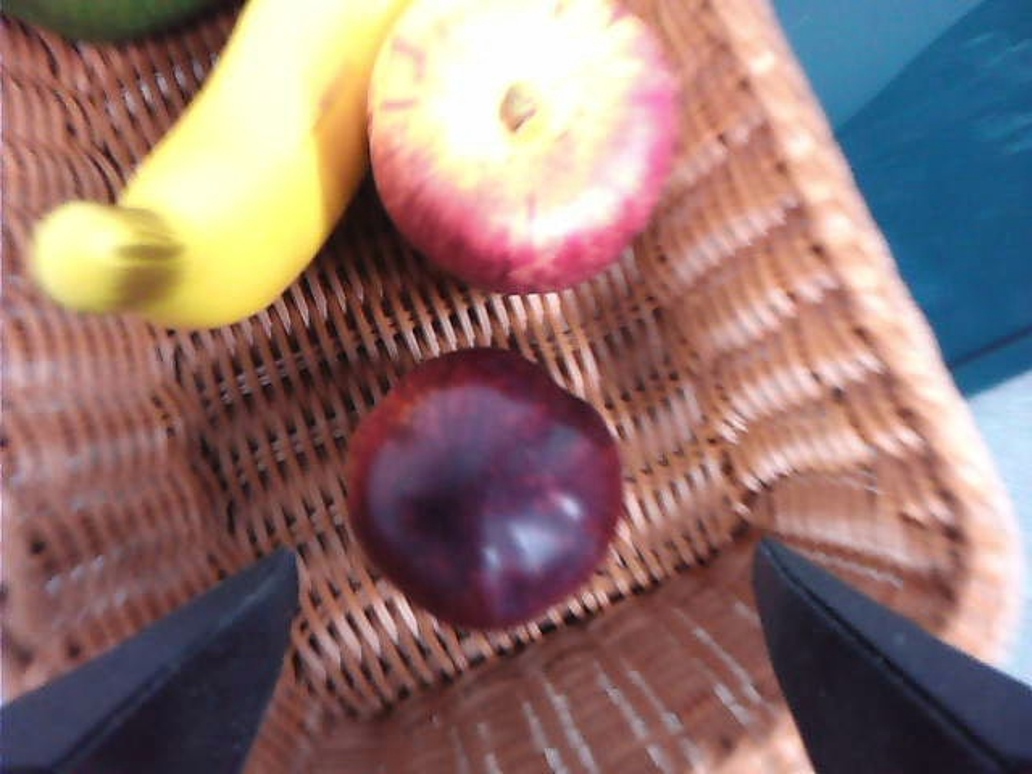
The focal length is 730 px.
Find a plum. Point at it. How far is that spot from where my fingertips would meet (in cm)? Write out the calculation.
Where the fingertips would meet: pixel (534, 563), depth ≈ 12.3 cm
Plum: pixel (482, 486), depth ≈ 13.7 cm
Forward = object depth - fingertip depth = 13.7 - 12.3 = 1.4 cm
Right of the fingertips ≈ -1.0 cm
Down from the fingertips ≈ -1.1 cm
Total distance = √(forward² + right² + down²) = √(1.4² + (-1.0)² + (-1.1)²) = 2.0 cm
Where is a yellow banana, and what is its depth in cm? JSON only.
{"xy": [226, 179], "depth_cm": 14.4}
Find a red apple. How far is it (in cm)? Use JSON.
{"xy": [520, 136], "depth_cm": 14.8}
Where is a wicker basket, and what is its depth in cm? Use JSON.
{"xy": [839, 370], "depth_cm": 16.9}
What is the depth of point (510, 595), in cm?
14.0
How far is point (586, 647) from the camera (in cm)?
18.9
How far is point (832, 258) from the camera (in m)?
0.163
